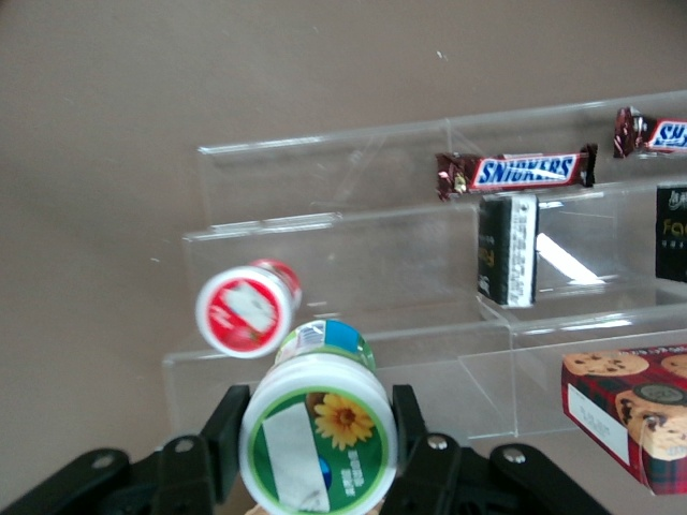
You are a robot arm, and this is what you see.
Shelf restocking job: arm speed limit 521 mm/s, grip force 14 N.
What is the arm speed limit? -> The arm speed limit is 521 mm/s.
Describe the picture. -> A black gripper holds a white-lidded container with a yellow flower on its green label, near a clear tiered rack with Snickers bars, black boxes, a red-lidded container and a cookie box.
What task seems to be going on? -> The robot seems to be picking up or placing a container at a clear tiered display rack of snacks.
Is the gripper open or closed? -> The gripper is closed around a white-lidded container with a green label.
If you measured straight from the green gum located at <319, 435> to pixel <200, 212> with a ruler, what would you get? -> 0.326 m
